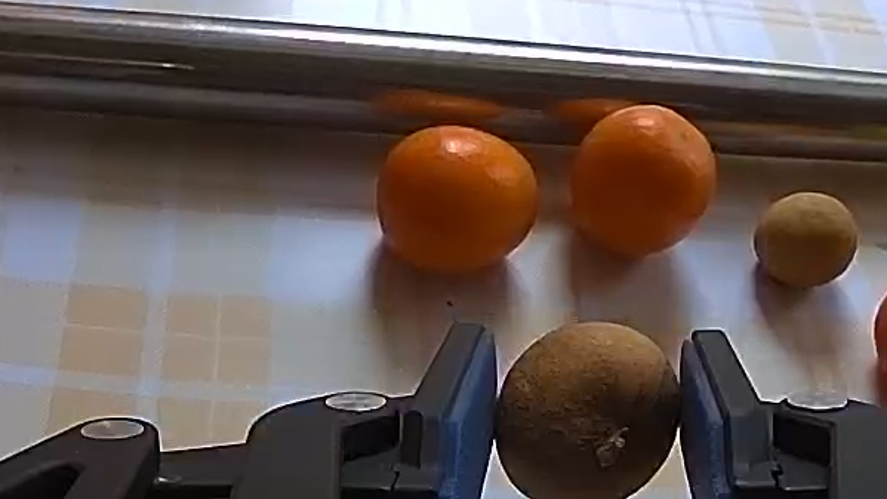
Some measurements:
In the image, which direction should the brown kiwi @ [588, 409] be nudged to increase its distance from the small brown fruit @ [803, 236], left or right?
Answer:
left
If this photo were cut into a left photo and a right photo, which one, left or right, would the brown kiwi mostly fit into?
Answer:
right
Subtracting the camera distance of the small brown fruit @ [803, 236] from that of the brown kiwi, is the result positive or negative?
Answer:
negative
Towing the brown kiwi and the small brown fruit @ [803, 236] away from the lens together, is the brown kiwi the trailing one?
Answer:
yes
